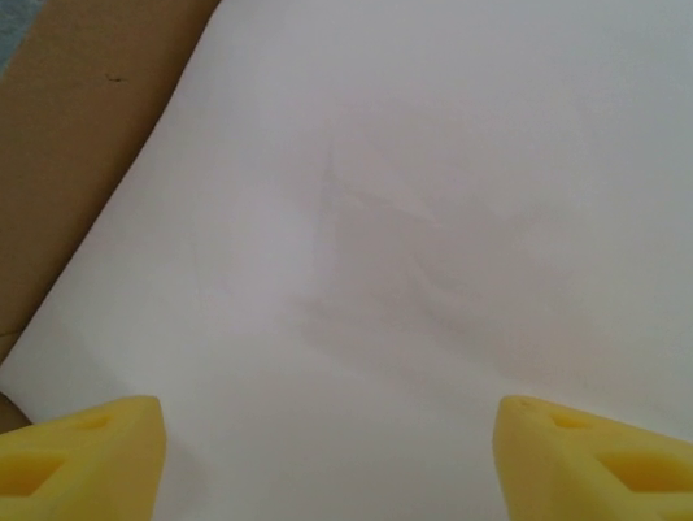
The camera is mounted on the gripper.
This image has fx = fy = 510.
1. Determine how far the end effector tips are from the brown cardboard box near [75, 117]. (Unit: meters) Digits only.
0.081
